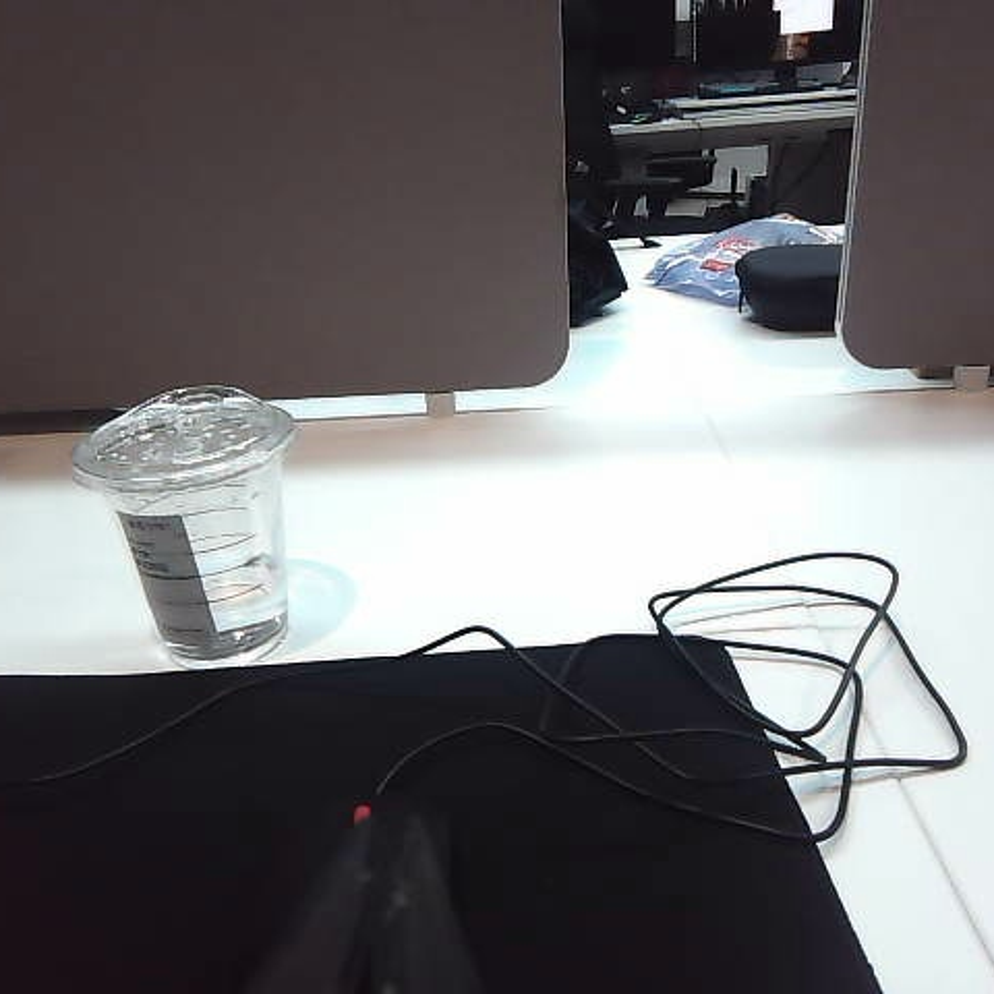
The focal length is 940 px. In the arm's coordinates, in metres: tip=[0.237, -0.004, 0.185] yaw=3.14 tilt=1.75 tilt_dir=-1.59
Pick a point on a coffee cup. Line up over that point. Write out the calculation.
Coffee cup: pixel (193, 531)
Spot straight below the gripper: below the image
Error right in the image ≈ -0.125 m
Error up in the image ≈ 0.293 m
Image right, in the arm's axes = (cos(yaw), sin(yaw)) = (cos(3.14), sin(3.14)) = (-1.000, 0.002)
Image up, in the arm's axes = (-sin(yaw), cos(yaw)) = (-0.002, -1.000)
Move = error right × image right + error up × image up = -0.125 × (-1.000, 0.002) + 0.293 × (-0.002, -1.000) = (0.124, -0.293) m
Goal = tip + move = (0.237, -0.004) + (0.124, -0.293) = (0.361, -0.297) m
Length of the move = √(0.124² + (-0.293)²) = 0.318 m
Lined up before moving (within 0.02 m)? 0.318 ≥ 0.02, so no
